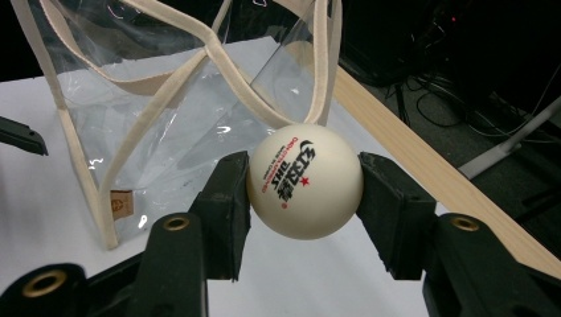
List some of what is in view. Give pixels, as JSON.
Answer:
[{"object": "white ping-pong ball", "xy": [304, 180]}]

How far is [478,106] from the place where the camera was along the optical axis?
1.494 metres

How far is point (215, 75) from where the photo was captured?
0.442 m

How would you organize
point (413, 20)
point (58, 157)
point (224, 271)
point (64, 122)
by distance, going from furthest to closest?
point (413, 20) > point (64, 122) > point (58, 157) > point (224, 271)

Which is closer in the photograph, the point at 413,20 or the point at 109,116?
the point at 109,116

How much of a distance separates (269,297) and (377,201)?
0.694 feet

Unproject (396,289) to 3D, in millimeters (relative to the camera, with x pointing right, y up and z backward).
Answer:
(113, -129, -278)

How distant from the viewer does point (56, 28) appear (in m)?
0.210

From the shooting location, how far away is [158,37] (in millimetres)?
366

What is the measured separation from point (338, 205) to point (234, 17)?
1.376 feet

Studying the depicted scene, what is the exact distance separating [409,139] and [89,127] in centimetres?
44.6

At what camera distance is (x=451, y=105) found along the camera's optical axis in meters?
1.612

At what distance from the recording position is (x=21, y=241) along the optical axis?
253mm

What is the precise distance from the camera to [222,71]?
0.565 ft

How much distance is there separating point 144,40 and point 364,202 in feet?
1.200

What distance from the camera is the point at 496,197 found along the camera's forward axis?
1243 millimetres

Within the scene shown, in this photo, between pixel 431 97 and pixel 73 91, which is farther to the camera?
pixel 431 97

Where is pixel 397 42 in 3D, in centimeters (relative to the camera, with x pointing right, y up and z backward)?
(60.1, 59.0, -146.4)
